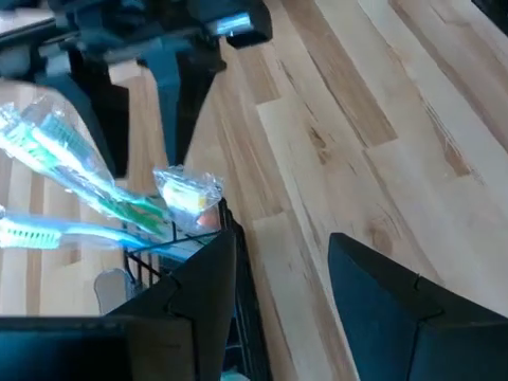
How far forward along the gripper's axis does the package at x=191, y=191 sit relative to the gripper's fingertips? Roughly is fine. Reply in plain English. About 4 cm along the axis.
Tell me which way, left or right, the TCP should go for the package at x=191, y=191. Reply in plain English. left
